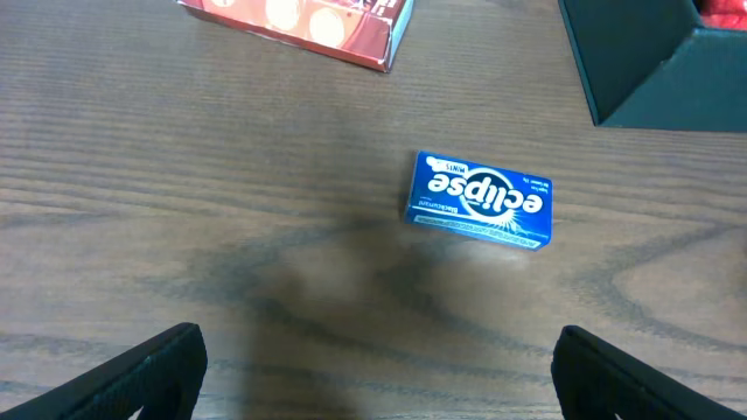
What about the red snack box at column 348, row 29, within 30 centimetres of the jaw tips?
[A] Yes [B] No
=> [A]
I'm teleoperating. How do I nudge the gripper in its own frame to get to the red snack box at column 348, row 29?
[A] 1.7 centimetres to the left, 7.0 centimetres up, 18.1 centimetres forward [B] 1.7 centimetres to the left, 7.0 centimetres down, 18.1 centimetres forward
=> [A]
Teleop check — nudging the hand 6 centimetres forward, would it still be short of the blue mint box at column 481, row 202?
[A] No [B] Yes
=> [B]
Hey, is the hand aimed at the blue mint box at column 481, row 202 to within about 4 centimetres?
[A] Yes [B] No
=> [B]
